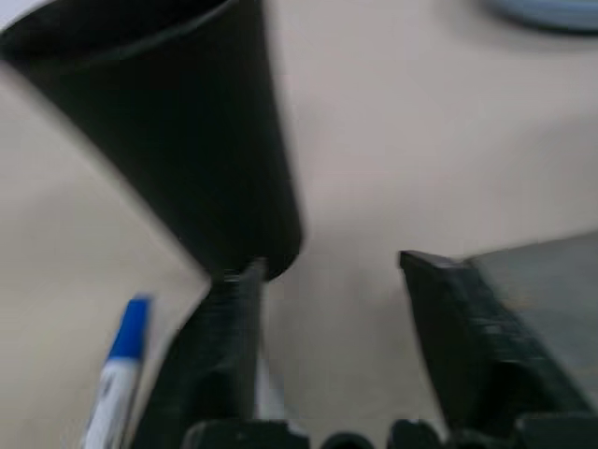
### Does the surface at (520, 325) or the surface at (296, 242) sit farther from the camera?
The surface at (296, 242).

### Work out whether the surface at (420, 340) or the surface at (474, 311) is the more distant one.
The surface at (420, 340).

### I need the actual distance from the surface at (18, 23) to the surface at (228, 349), not the on-screen one. Measure in cm.
Around 11 centimetres.

### What's the camera's distance to the surface at (408, 277) in cm?
Around 10 centimetres.

### What distance is the surface at (228, 349) from the camera at in cm?
Around 6 centimetres.

### In this picture, how far from the camera is the surface at (18, 23) in cm?
Around 10 centimetres.

### How far is the surface at (474, 311) located from the surface at (408, 277) in cm?
Around 4 centimetres.

